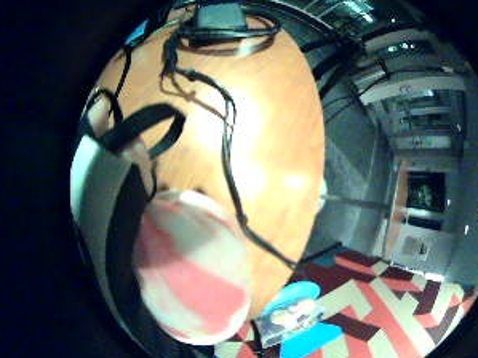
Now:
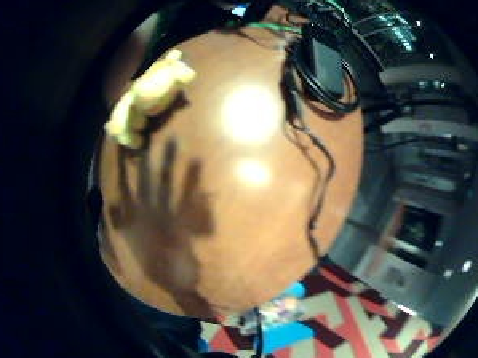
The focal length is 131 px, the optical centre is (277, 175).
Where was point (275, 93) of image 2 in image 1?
[158, 62]
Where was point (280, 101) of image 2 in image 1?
[161, 64]
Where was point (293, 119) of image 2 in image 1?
[175, 70]
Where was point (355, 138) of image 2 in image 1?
[295, 72]
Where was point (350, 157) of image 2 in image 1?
[293, 95]
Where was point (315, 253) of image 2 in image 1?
[281, 257]
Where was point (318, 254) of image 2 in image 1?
[290, 258]
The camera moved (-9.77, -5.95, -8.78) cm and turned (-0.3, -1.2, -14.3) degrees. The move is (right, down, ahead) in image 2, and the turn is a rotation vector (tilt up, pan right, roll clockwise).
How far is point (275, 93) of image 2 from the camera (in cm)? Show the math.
Match in image 1: (158, 62)
Lens distortion: too large to triangulate
Estimated depth: about 15.1 cm
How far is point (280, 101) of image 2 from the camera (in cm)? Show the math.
Match in image 1: (161, 64)
Lens distortion: too large to triangulate
Estimated depth: about 15.6 cm
